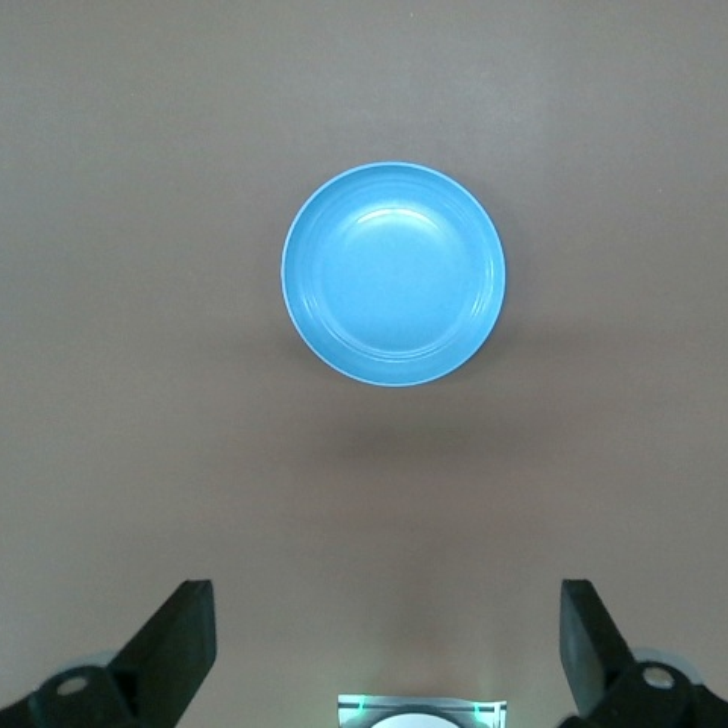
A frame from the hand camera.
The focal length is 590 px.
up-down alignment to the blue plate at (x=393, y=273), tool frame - up 11.7 cm
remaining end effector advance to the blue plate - 38.4 cm
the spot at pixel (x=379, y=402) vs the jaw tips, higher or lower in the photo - higher
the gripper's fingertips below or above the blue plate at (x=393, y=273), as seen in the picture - below
